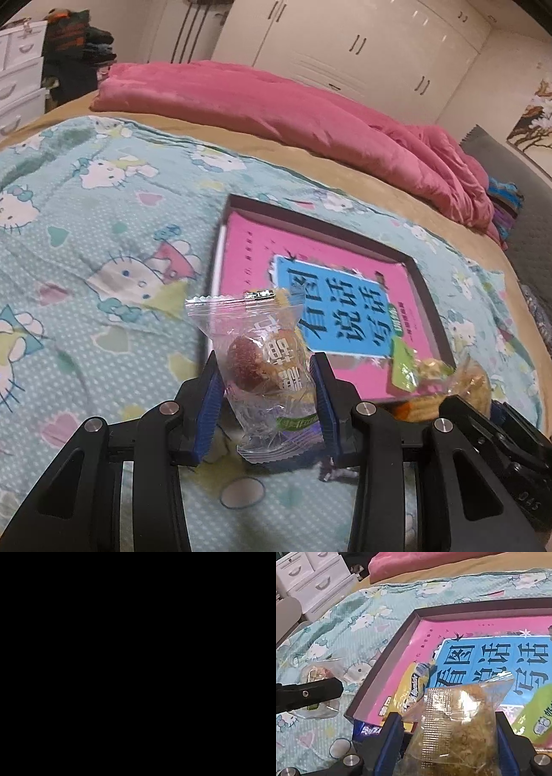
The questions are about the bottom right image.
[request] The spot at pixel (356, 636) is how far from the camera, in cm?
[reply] That's 46.5 cm.
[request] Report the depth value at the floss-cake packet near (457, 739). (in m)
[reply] Around 0.090 m.
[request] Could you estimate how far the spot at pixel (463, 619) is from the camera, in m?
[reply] Somewhere near 0.354 m.
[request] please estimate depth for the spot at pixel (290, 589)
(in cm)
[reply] It's roughly 121.9 cm from the lens.
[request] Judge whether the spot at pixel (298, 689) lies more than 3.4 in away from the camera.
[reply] Yes.
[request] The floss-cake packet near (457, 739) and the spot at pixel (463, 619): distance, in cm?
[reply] About 29.1 cm.
